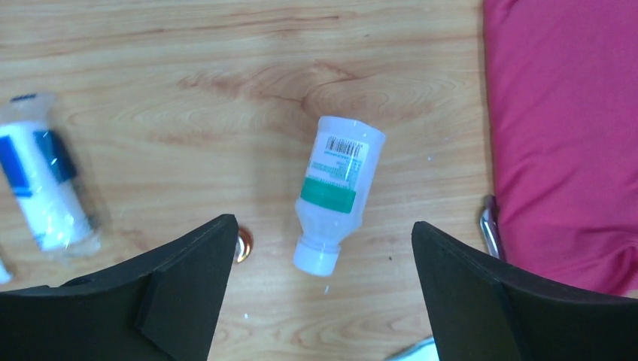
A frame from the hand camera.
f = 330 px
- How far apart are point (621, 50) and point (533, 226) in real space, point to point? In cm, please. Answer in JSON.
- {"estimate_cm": 13.3}
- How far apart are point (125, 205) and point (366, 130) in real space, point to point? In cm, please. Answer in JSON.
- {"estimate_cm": 18.2}
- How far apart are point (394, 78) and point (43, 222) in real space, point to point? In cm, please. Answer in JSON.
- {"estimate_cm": 25.5}
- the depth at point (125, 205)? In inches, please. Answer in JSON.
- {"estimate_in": 9.3}
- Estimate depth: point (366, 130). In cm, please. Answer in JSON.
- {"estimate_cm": 19.5}
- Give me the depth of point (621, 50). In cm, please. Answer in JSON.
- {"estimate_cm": 21.8}
